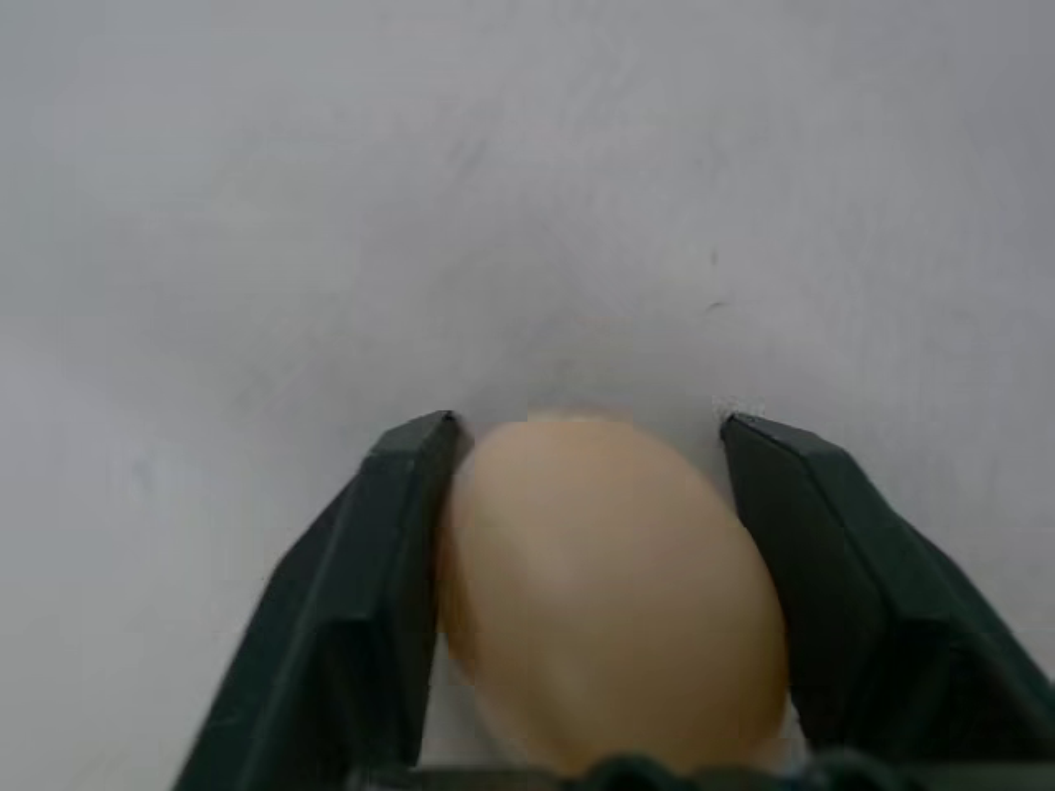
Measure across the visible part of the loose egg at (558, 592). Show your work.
True span: about 3.9 cm
Edges: (438, 594), (775, 590)
Span in pixels = sqrt((775 - 438)^2 + (594 - 590)^2) = 337 px
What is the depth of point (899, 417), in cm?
10.2
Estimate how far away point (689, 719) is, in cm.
6.6
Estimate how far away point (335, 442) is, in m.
0.102
